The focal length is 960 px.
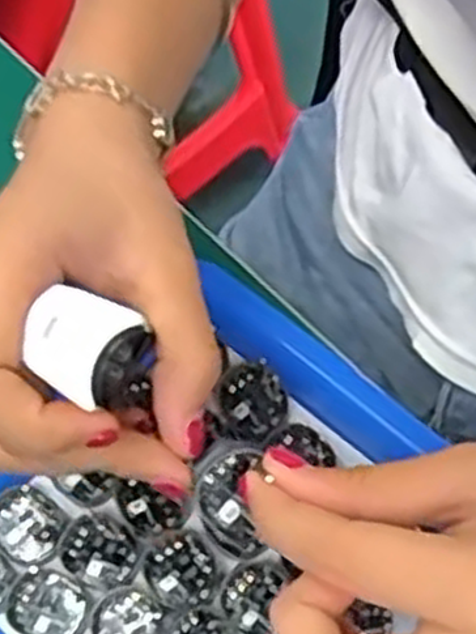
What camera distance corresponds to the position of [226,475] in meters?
0.266

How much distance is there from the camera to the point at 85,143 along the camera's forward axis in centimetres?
29.3

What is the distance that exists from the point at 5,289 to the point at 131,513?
5.16 inches

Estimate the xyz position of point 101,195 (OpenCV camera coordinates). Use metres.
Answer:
(-0.038, -0.033, 0.276)

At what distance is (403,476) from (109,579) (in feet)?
0.455

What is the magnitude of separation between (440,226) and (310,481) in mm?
178

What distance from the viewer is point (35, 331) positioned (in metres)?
0.238

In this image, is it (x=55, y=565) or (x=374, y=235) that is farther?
(x=374, y=235)

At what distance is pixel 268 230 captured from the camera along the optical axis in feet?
1.724

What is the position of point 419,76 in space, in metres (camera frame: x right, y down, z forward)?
(0.075, -0.098, 0.406)

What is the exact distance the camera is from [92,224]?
265 mm

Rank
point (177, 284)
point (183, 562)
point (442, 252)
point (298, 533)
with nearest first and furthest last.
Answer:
point (298, 533) → point (177, 284) → point (183, 562) → point (442, 252)

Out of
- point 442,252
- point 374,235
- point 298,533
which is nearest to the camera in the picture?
point 298,533

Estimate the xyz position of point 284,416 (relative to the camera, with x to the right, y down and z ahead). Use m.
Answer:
(0.017, 0.037, 0.355)

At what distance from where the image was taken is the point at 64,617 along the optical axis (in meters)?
0.331

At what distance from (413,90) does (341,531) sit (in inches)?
9.38

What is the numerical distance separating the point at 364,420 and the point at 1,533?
141mm

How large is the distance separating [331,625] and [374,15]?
337 millimetres

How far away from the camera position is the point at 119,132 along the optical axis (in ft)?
0.985

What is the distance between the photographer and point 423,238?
40.1 cm

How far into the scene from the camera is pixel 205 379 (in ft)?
0.869

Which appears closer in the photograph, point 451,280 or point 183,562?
point 183,562

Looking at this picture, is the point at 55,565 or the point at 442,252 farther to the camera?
the point at 442,252
